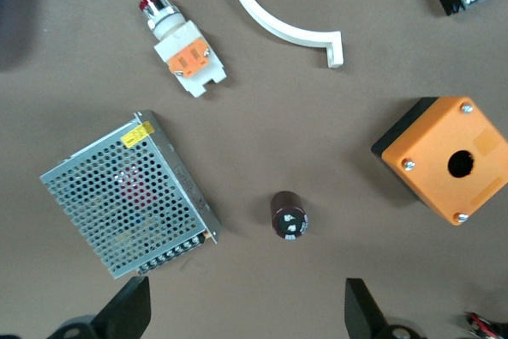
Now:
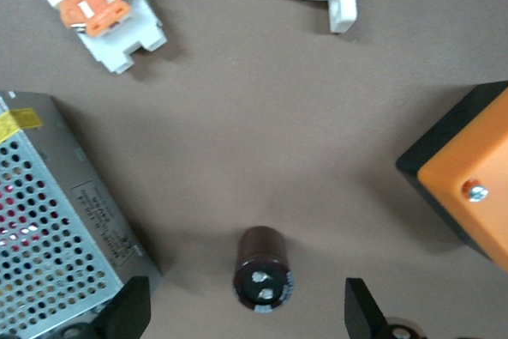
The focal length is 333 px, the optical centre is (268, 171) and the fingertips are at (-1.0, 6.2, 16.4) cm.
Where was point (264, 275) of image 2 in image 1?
[291, 217]
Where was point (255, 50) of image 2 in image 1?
[280, 79]
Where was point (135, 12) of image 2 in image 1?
[210, 62]
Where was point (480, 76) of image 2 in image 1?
[424, 92]
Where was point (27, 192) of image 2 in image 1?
[151, 171]
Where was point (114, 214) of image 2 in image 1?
[193, 185]
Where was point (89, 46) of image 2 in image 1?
[181, 82]
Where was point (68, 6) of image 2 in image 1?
[173, 61]
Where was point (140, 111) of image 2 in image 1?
[208, 119]
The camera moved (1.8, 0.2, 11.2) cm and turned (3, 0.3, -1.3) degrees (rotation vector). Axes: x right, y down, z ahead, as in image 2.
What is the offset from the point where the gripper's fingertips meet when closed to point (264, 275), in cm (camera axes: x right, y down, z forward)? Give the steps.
Same point in image 1: (291, 217)
Lens distortion: small
With the camera's turn undone = (291, 217) rotated by (-3, -0.3, 1.3) degrees = (288, 235)
Parallax in y = 235 - 275 = -40 px
Pixels from centre = 235 - 171 = 64 px
Depth = (focal length * move down - pixels from centre * move ahead) / parallax = (333 * 0.2 - 64 * 11.2) / (-40) = (66.6 - 716.8) / (-40) = -650.2 / (-40) = 16.3 cm
Right of the camera = (x - centre x) * depth / focal length = (264 - 268) * 16.3 / 333 = -0.2 cm
Down from the camera = (y - centre y) * depth / focal length = (275 - 171) * 16.3 / 333 = 5.1 cm
Offset = (right, down, depth) - fingertips = (-0.2, 5.1, 16.3) - (-1.0, 6.2, 16.4) = (0.8, -1.1, -0.1) cm
Is that point where the fingertips would close? maybe
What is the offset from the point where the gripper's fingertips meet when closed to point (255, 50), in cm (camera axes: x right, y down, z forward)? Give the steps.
Same point in image 1: (280, 79)
Lens distortion: small
With the camera's turn undone = (280, 79) rotated by (-3, -0.3, 1.3) degrees = (280, 98)
Parallax in y = 98 - 50 = 48 px
Pixels from centre = 98 - 171 = -73 px
Depth = (focal length * move down - pixels from centre * move ahead) / parallax = (333 * 0.2 - (-73) * 11.2) / 48 = (66.6 - (-817.6)) / 48 = 884.2 / 48 = 18.4 cm
Right of the camera = (x - centre x) * depth / focal length = (255 - 268) * 18.4 / 333 = -0.7 cm
Down from the camera = (y - centre y) * depth / focal length = (50 - 171) * 18.4 / 333 = -6.7 cm
Offset = (right, down, depth) - fingertips = (-0.7, -6.7, 18.4) - (-1.0, 6.2, 16.4) = (0.3, -12.9, 2.0) cm
Is that point where the fingertips would close? no
